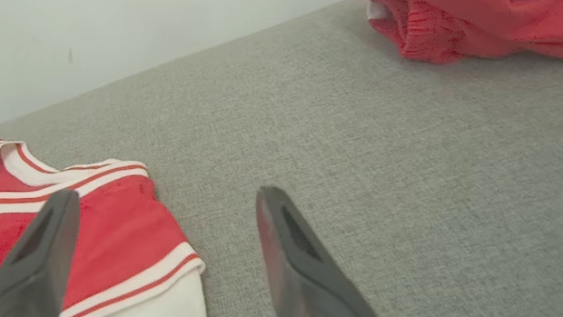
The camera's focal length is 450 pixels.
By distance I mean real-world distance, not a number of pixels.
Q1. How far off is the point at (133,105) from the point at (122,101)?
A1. 1.0 in.

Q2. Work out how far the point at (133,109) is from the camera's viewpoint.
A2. 13.4 in.

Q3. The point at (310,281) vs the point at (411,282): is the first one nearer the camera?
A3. Yep.

